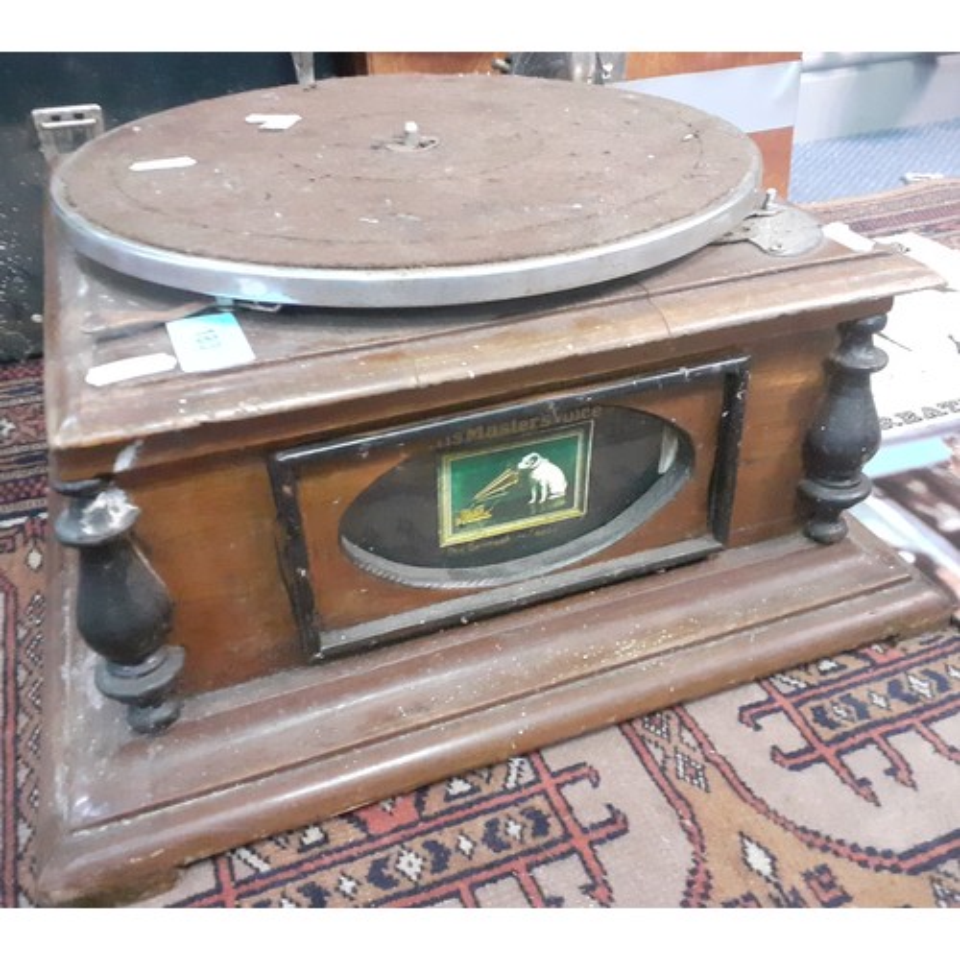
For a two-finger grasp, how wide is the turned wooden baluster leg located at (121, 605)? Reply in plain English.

Width-wise, the turned wooden baluster leg located at (121, 605) comes in at 0.035 metres.

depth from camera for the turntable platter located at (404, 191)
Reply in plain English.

The turntable platter located at (404, 191) is at a depth of 0.626 metres.

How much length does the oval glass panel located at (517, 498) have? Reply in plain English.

The span of the oval glass panel located at (517, 498) along its longest direction is 0.154 metres.

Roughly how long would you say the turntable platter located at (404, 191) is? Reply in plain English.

The real-world length of the turntable platter located at (404, 191) comes to approximately 0.297 metres.

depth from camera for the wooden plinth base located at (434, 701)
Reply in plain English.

The wooden plinth base located at (434, 701) has a depth from the camera of 0.628 metres.

